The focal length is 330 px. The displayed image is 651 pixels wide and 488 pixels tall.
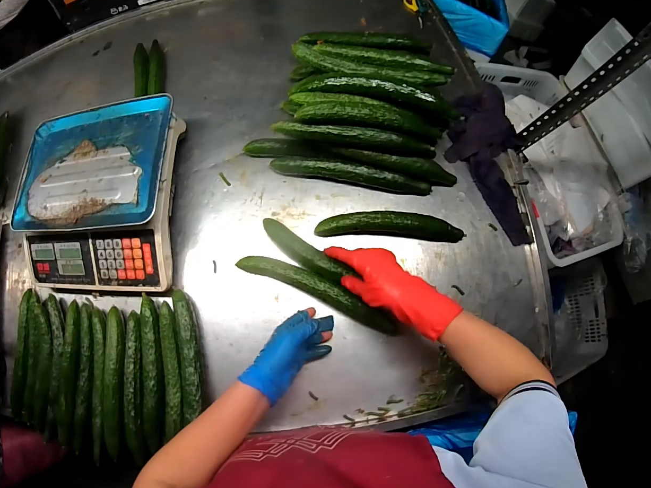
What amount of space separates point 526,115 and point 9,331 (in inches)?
56.52

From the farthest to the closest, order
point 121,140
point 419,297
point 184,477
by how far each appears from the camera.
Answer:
point 121,140
point 419,297
point 184,477

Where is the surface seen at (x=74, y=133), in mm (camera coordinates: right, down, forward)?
(-455, -210, 441)

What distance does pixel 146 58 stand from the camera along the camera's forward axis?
57.4cm

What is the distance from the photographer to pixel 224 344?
48.6cm

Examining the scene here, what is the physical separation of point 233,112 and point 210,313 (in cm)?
38.6

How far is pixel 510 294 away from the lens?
0.536 meters

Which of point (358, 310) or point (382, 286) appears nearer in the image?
point (382, 286)

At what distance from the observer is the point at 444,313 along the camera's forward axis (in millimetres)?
383

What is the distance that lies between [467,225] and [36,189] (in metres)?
0.797

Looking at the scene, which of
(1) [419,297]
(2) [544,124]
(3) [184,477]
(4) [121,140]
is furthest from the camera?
(2) [544,124]

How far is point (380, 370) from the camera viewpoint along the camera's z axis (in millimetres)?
492

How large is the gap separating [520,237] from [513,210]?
0.179 ft

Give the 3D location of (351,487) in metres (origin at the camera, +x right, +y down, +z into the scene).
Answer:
(0.027, 0.193, 0.206)

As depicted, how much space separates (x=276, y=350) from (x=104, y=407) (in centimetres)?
32.6

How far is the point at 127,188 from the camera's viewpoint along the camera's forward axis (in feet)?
1.403

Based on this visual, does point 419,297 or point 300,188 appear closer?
point 419,297

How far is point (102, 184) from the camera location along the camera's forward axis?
42.6 centimetres

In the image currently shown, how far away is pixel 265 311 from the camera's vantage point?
50.1cm

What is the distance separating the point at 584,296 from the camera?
3.440 ft

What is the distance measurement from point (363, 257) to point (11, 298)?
0.740 m

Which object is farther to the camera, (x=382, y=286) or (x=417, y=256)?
(x=417, y=256)

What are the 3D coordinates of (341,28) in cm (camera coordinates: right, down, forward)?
(5.5, -52.7, 67.4)
